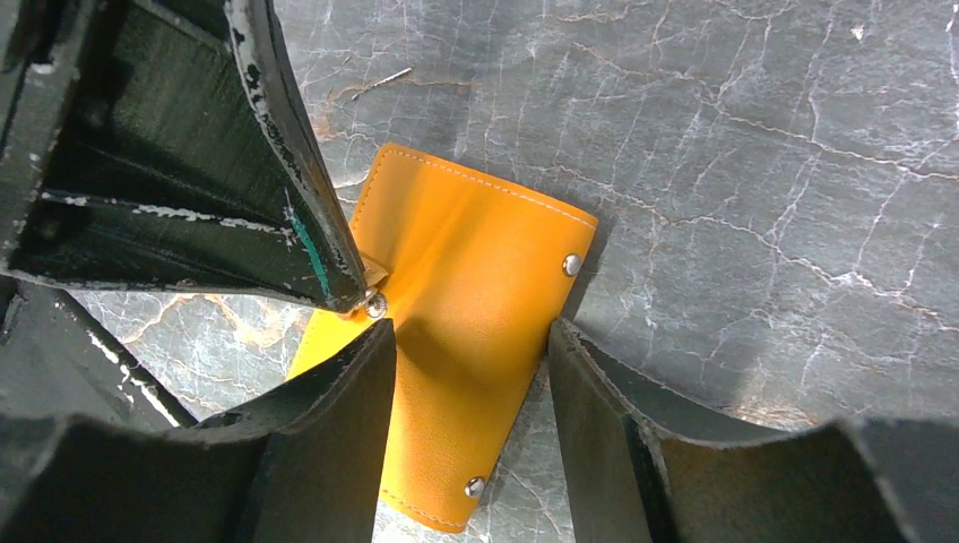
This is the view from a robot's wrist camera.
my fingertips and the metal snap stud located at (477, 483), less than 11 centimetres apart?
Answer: yes
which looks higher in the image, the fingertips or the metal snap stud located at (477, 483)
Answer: the fingertips
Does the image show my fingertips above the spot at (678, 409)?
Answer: yes
